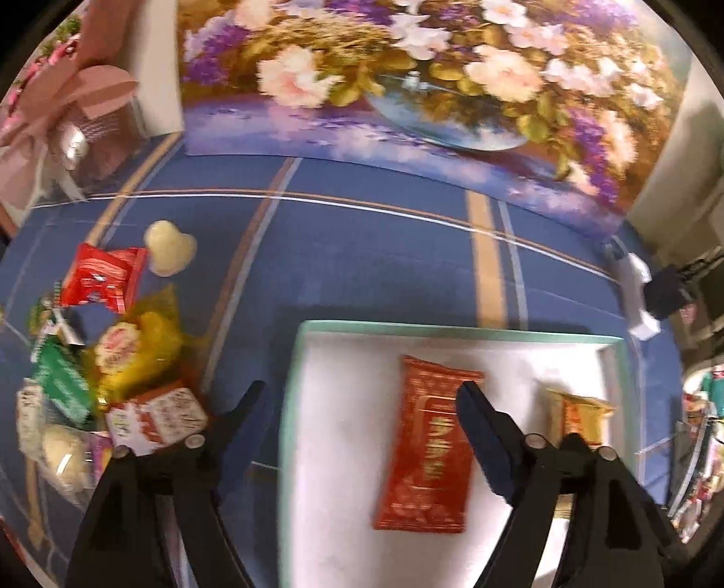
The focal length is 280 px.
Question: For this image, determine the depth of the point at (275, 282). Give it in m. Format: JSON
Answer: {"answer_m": 0.208}

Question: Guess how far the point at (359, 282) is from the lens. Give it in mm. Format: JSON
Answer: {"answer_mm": 214}

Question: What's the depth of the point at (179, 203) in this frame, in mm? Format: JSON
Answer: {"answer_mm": 243}

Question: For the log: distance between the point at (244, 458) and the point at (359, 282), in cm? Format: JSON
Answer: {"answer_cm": 15.7}

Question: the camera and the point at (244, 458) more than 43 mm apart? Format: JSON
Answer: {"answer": true}

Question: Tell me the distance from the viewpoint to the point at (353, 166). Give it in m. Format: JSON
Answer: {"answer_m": 0.284}

